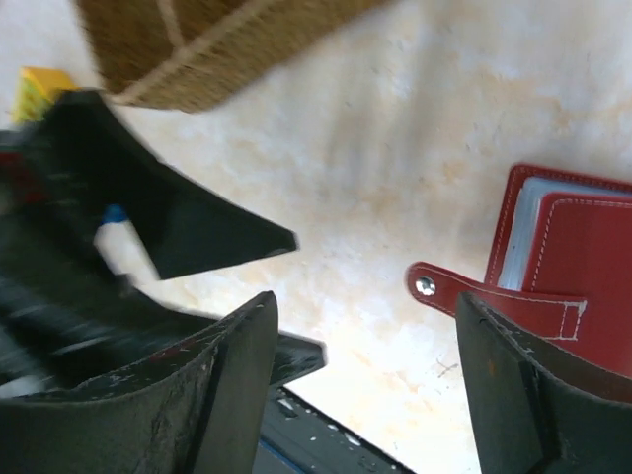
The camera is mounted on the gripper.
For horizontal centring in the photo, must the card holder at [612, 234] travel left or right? Left.
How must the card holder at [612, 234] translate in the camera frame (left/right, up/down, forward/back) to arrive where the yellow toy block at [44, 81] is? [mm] 387 millimeters left; 137 millimeters up; 201 millimeters forward.
